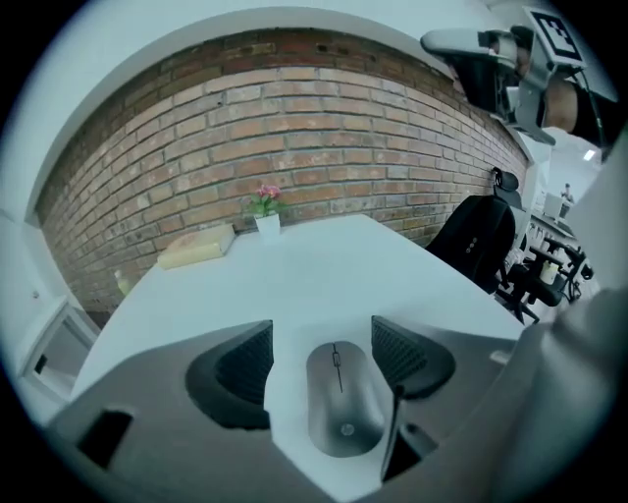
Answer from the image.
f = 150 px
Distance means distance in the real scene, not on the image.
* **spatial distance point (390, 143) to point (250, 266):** 64 centimeters.
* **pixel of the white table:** (323, 264)
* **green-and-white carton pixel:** Not found.
